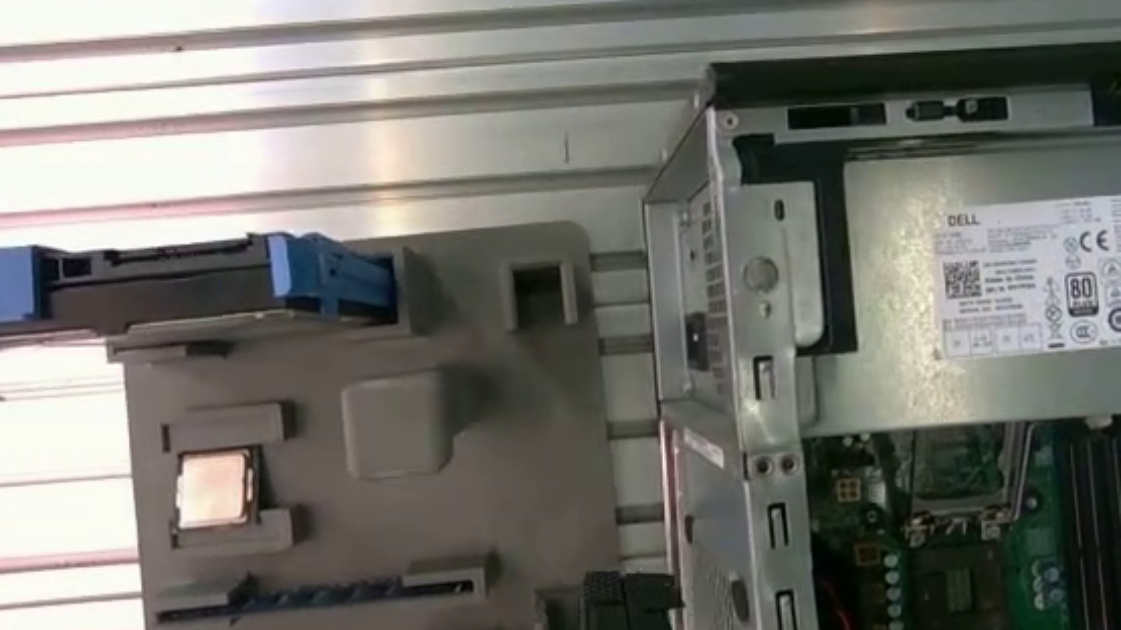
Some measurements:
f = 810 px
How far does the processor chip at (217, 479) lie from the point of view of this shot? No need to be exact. ~14 in
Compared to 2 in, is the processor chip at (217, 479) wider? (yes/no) No
